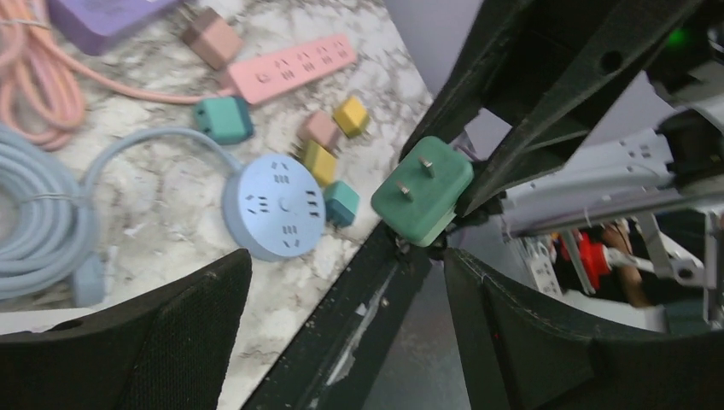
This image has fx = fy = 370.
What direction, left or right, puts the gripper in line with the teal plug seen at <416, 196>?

Right.

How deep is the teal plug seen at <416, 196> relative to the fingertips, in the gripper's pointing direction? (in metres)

0.019 m.

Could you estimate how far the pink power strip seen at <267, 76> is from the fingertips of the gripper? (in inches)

12.4 in.

